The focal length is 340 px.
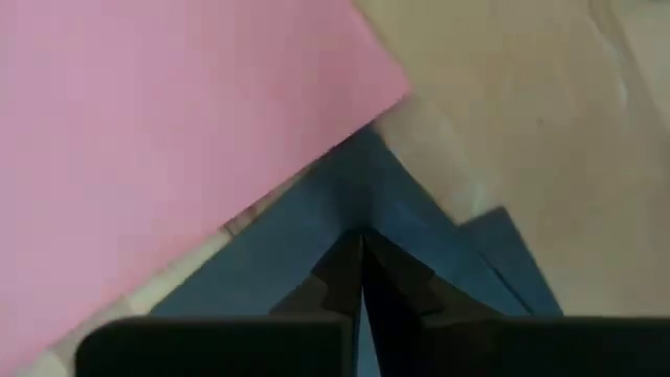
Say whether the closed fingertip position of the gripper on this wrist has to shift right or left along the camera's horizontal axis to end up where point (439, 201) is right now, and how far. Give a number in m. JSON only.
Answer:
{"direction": "right", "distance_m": 0.020}

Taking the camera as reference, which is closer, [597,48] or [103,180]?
[597,48]

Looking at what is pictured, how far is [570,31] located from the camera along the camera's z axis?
8.6 centimetres

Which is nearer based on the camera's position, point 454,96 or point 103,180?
point 454,96

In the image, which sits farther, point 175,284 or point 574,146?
point 175,284

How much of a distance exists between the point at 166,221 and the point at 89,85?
0.164 ft

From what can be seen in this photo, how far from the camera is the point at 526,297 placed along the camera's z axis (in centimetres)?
10.0

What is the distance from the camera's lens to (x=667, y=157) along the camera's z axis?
88 millimetres

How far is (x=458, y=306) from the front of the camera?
6.0 cm

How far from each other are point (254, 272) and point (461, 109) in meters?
0.080

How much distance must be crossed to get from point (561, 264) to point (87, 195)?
6.00 inches

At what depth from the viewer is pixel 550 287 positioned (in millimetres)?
98

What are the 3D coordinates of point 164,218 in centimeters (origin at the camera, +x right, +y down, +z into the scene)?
(-5.6, 1.0, 11.4)

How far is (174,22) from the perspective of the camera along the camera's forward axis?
10.1 cm

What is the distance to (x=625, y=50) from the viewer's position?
85mm

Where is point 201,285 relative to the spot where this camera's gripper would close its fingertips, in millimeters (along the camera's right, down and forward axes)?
(-56, 15, 8)

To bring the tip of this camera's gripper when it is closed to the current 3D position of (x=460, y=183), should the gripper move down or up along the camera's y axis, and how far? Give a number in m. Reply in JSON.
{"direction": "up", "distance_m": 0.020}

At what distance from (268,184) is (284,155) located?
11 millimetres

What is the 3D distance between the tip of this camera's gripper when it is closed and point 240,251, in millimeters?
41

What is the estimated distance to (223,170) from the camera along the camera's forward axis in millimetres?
107

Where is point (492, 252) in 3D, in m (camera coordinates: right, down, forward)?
(0.047, 0.018, 0.099)

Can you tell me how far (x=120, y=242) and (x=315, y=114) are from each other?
0.268ft

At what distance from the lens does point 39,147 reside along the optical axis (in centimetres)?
11.6

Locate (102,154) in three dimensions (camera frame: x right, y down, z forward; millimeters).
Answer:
(-77, -12, 112)

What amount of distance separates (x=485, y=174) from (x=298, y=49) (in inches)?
2.49
